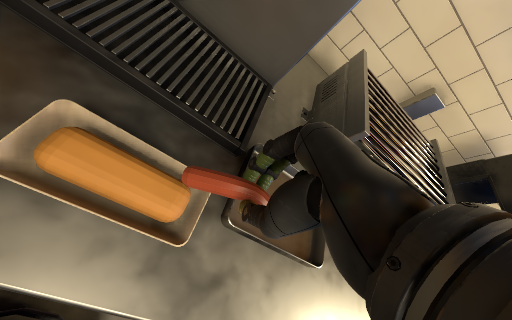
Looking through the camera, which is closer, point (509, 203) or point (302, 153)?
point (302, 153)

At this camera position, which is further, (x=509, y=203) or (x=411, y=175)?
(x=509, y=203)

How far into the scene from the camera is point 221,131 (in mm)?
299

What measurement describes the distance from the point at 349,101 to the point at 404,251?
394mm

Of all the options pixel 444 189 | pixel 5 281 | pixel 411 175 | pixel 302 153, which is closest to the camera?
pixel 302 153

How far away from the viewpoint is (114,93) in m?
0.258

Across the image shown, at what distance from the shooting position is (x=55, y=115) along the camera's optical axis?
7.94 inches

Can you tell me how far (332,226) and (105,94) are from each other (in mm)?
308

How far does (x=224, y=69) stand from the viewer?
1.139 feet

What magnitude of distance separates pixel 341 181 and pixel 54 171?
0.794 ft

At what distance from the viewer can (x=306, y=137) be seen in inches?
4.89

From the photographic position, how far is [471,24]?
1.500ft

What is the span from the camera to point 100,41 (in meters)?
0.241

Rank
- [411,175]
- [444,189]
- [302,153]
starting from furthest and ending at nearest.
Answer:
[444,189] > [411,175] > [302,153]

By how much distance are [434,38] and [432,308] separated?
2.325ft

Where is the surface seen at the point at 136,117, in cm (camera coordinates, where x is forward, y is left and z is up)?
(26.4, 16.4, 5.8)

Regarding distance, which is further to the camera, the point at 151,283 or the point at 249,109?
the point at 249,109

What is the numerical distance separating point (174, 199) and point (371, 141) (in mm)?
338

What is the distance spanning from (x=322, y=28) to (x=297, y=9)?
1.90 inches

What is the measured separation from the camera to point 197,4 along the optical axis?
32.8cm

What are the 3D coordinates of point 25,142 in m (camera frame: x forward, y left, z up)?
(0.185, 0.222, 0.017)

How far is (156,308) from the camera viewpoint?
0.212 metres

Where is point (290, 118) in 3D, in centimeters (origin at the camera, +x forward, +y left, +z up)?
(45.9, -8.3, 9.9)
